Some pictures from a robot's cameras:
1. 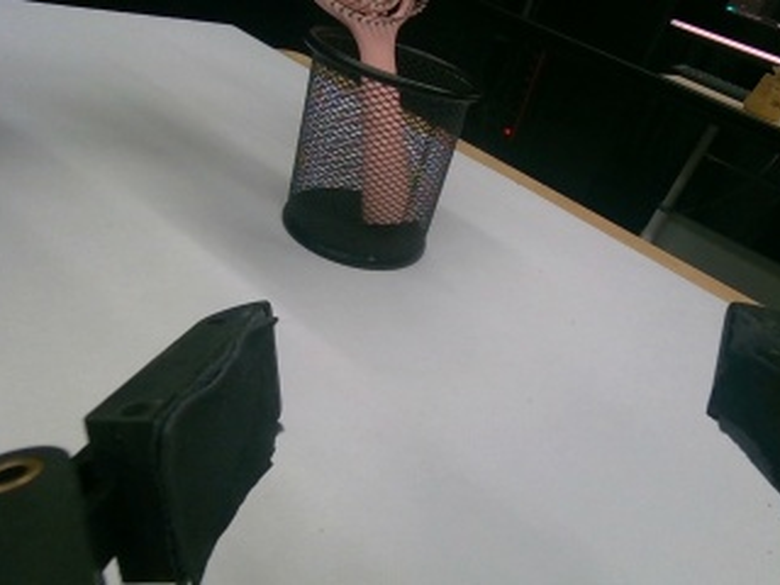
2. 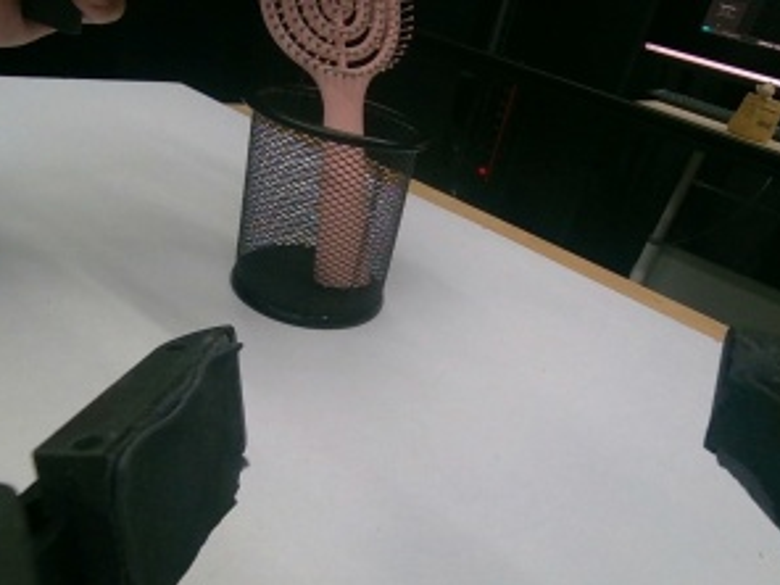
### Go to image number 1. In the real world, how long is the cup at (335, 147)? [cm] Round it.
12 centimetres

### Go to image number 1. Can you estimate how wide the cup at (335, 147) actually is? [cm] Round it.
8 centimetres

